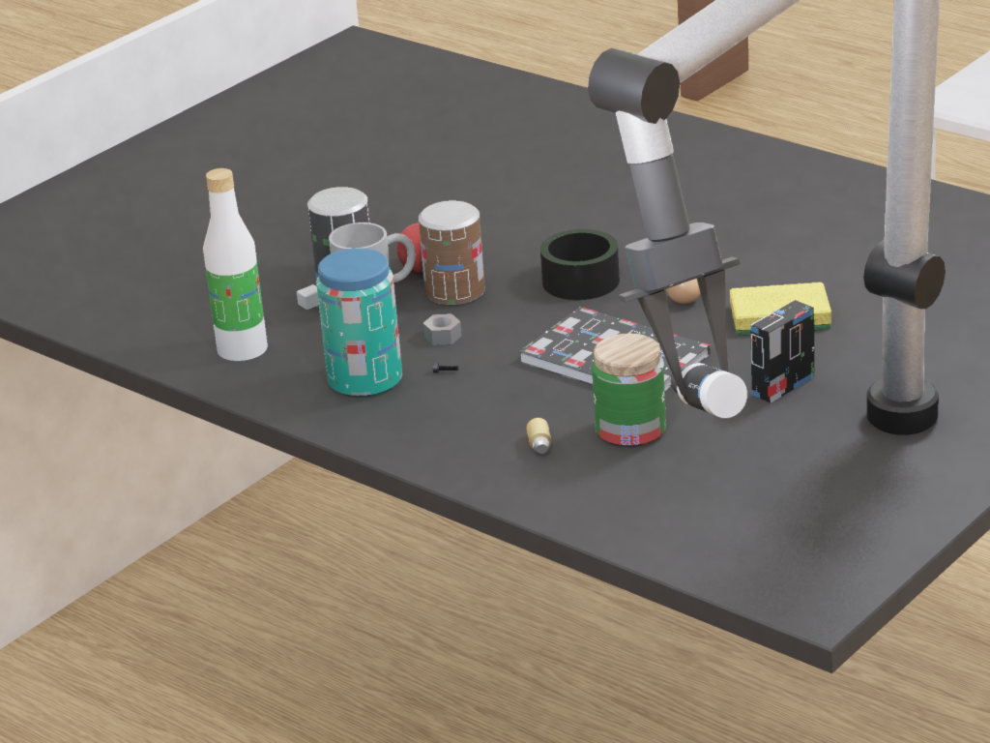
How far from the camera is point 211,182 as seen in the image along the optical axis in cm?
294.5

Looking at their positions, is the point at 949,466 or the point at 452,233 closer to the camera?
the point at 949,466

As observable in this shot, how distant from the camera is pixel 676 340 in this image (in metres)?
2.987

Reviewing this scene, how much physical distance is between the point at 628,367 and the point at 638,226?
54.2 cm

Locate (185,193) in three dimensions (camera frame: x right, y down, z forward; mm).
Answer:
(-417, -240, 3449)

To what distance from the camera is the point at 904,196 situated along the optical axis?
2676 mm

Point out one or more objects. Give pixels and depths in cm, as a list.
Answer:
- nut [442, 329]: 303.4 cm
- can [451, 252]: 308.4 cm

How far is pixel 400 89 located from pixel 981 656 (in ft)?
3.764

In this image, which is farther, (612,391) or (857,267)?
(857,267)

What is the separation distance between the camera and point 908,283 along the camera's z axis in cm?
270.6

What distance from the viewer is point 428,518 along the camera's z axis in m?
3.920

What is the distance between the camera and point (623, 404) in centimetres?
278.6

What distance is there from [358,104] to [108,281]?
579mm

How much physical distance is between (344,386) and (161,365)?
0.248m

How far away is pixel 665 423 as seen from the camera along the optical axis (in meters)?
2.834

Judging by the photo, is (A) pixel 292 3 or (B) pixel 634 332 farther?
(A) pixel 292 3

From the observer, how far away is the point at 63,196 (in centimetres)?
346.4

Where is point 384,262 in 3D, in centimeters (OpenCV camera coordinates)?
(-12.5, -12.3, 290.2)
